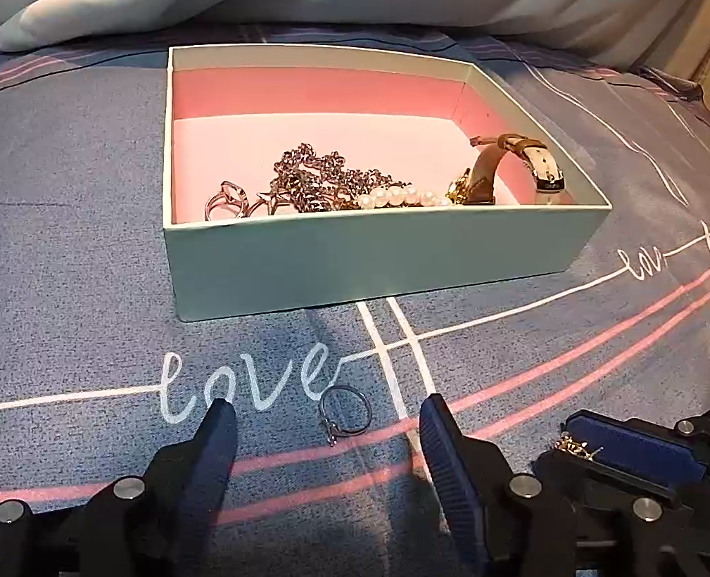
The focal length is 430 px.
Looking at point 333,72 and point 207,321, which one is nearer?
point 207,321

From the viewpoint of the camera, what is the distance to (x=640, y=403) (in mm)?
166

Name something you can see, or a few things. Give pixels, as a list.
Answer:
- silver ring [345,413]

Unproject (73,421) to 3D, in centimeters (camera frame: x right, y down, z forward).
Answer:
(-9.0, 4.3, 11.3)

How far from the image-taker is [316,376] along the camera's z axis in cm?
15.1

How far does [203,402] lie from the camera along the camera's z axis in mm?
131

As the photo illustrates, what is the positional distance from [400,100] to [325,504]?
0.252 metres

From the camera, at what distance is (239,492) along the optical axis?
0.380 feet

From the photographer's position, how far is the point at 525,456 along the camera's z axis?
0.475 feet

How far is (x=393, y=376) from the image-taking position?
0.521ft

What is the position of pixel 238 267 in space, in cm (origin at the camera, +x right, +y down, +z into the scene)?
(-3.8, -0.7, 13.8)

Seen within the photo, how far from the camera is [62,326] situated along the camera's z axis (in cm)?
13.3

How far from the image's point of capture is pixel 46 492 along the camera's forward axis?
95 mm

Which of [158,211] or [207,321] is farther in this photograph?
[158,211]

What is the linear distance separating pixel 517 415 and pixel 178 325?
133 millimetres

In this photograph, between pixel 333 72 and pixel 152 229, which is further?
pixel 333 72

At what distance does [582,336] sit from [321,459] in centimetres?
13.7

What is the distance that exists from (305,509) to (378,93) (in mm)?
247
